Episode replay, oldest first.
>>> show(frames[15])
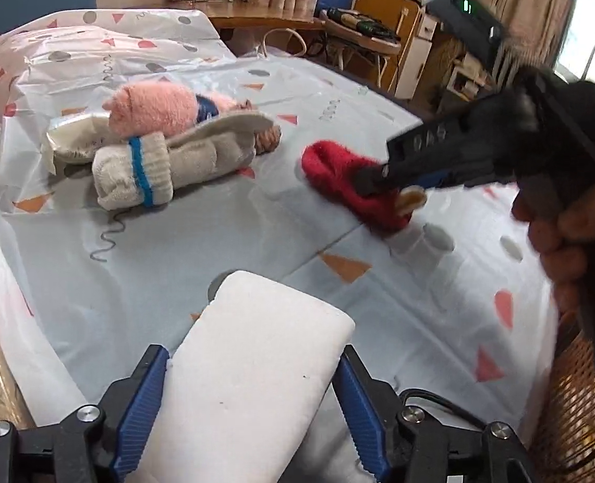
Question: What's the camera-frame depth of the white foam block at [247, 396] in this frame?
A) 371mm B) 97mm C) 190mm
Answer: B

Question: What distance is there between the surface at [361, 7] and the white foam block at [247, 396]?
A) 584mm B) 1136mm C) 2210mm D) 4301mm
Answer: C

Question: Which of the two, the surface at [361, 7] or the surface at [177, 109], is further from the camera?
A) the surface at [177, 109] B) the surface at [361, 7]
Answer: B

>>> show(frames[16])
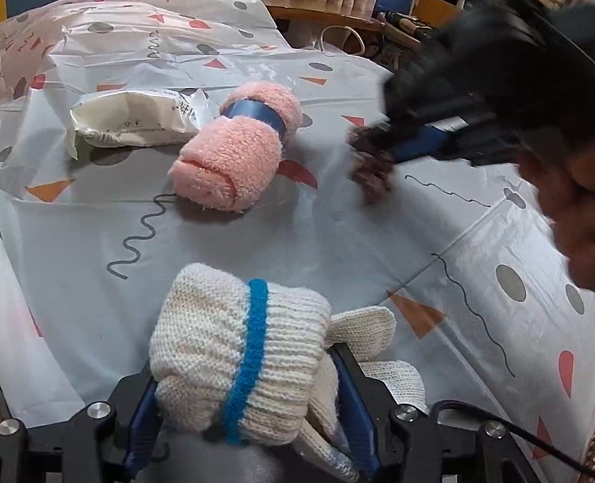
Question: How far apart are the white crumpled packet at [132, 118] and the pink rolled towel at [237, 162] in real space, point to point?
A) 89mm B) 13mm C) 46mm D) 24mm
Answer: A

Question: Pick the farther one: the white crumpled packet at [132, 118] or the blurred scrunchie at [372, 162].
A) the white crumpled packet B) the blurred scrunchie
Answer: B

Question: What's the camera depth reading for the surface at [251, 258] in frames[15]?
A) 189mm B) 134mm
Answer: A

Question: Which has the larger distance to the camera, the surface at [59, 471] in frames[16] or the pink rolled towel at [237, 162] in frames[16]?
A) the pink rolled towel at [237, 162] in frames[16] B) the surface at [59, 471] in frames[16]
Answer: A

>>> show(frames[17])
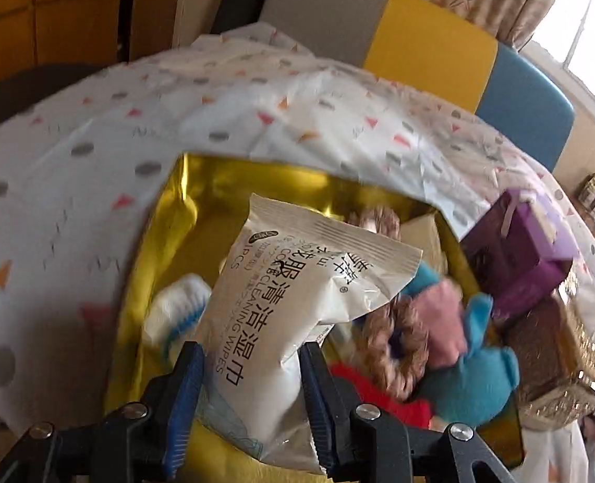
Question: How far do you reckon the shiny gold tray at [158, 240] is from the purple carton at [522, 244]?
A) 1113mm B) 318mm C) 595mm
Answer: B

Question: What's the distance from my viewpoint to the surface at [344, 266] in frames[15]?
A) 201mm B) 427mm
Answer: A

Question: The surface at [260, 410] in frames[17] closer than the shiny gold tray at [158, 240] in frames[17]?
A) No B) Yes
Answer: B

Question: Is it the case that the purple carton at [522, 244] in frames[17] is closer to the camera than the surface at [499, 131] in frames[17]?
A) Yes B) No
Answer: A

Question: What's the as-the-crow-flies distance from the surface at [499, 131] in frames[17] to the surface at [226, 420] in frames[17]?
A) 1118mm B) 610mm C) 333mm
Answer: A

